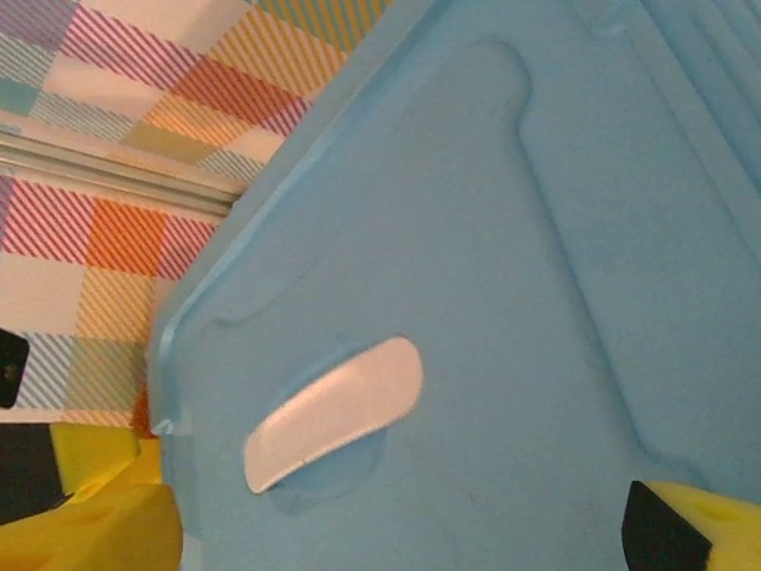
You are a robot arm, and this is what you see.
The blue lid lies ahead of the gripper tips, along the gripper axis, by 7 centimetres.
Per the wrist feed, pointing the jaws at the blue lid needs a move up.
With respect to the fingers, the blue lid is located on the right.
